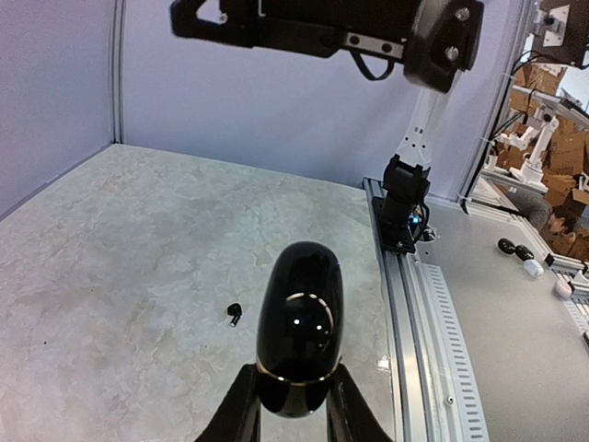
Prompt: what depth is the surface at (282, 166) at
Use centimetres.
Response: Around 83.4 centimeters

Prompt: What's the 3D distance the surface at (542, 131) to the surface at (110, 144)? Use centimetres.
Response: Around 163.3 centimeters

Prompt: How far back from the lens is the surface at (102, 430)? Use centimetres.
Response: Around 21.8 centimeters

Prompt: What is the distance between the camera and the surface at (393, 33)? Use centimetres.
Response: Around 15.1 centimeters

Prompt: How far away does the surface at (110, 144) sit from the point where this was shot? Use centimetres.
Response: Around 80.9 centimeters

Prompt: Calculate the distance from the surface at (282, 166) to the surface at (521, 312). Use centimetres.
Response: Around 66.7 centimeters

Prompt: Could you estimate how far the surface at (542, 131) is from the camera? Use centimetres.
Response: Around 101.6 centimeters

